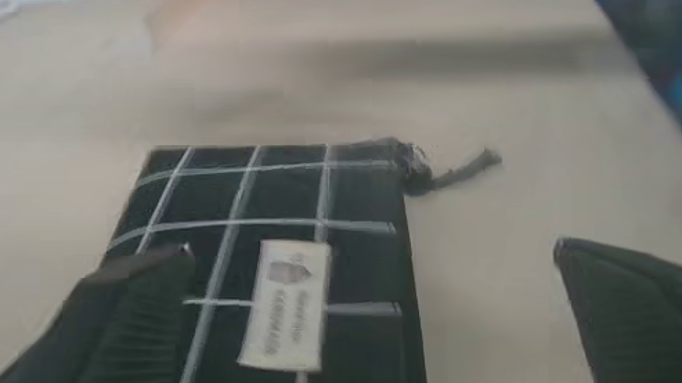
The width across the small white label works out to 0.024 meters.
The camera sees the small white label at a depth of 0.173 meters.
